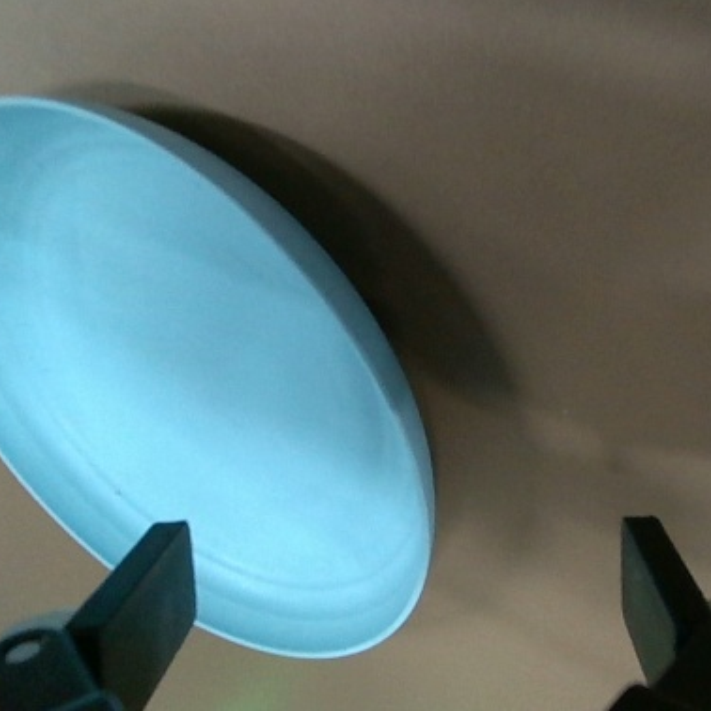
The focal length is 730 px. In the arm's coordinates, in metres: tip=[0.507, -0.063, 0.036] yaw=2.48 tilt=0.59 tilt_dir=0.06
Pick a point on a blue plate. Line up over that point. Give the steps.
Blue plate: at (162, 354)
Where the gripper would land: (486, 417)
Offset right in the picture ≈ -0.117 m
Offset up in the picture ≈ -0.013 m, ignoring height (the point only appears above the landing spot because of the viewpoint)
Picture right, in the arm's axes = (cos(yaw), sin(yaw)) = (cos(2.48), sin(2.48)) = (-0.789, 0.614)
Picture up, in the arm's axes = (-sin(yaw), cos(yaw)) = (-0.614, -0.789)
Move = offset right * picture right + offset up * picture up = -0.117 * (-0.789, 0.614) + (-0.013) * (-0.614, -0.789) = (0.100, -0.062) m
Target = tip + move = (0.507, -0.063) + (0.100, -0.062) = (0.607, -0.125) m
Distance to move = sqrt(0.100^2 + (-0.062)^2) = 0.118 m
Already lined up (within 0.02 m)? 0.118 >= 0.02, so no
